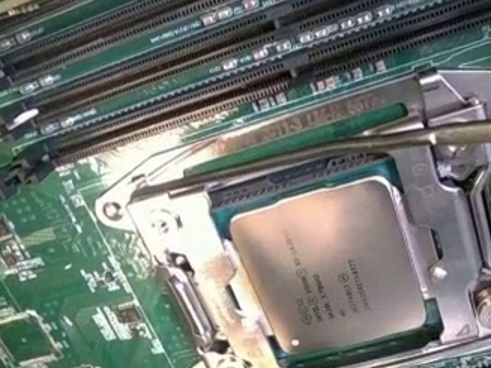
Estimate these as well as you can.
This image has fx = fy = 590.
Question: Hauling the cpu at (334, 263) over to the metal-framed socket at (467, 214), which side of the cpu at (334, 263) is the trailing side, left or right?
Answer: Left.

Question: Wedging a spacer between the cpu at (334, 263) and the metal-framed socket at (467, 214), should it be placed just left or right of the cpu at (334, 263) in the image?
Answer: Right.

